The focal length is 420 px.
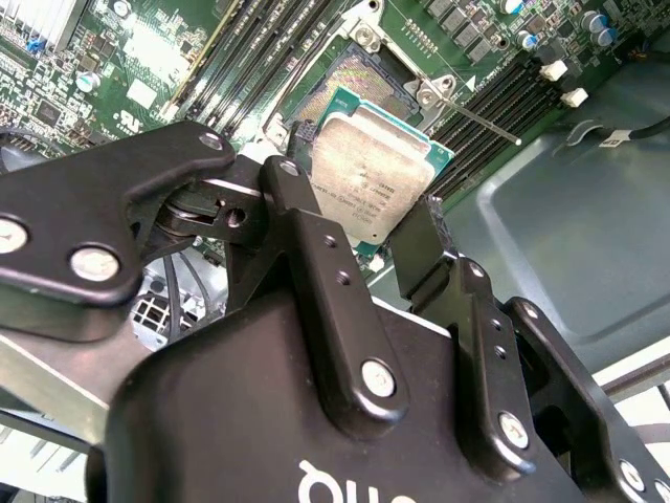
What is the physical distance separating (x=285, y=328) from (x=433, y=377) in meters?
0.032

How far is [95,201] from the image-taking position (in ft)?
0.231

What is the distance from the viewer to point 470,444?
2.79 inches

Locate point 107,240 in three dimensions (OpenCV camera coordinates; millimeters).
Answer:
(-36, -2, 65)

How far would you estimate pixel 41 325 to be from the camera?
0.191 feet

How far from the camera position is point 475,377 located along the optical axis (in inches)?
3.20

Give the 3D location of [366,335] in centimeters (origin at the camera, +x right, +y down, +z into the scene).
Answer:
(0.6, 1.5, 7.3)

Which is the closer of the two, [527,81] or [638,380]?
[638,380]

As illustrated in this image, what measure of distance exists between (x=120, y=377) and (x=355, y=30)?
7.79 inches

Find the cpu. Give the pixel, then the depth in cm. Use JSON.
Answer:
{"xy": [370, 177], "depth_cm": 14.8}

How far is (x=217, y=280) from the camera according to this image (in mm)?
330

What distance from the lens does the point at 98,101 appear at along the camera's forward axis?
0.232m

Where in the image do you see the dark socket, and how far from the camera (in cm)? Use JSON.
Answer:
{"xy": [355, 77], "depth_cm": 22.1}

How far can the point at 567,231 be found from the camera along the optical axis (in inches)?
7.68

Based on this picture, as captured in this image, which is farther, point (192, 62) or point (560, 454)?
point (192, 62)

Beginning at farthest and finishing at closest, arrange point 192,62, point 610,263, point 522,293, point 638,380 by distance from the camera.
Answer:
point 192,62
point 522,293
point 610,263
point 638,380

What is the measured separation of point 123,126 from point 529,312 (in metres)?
0.234

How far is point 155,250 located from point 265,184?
1.28 inches

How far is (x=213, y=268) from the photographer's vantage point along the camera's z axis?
1.058 feet
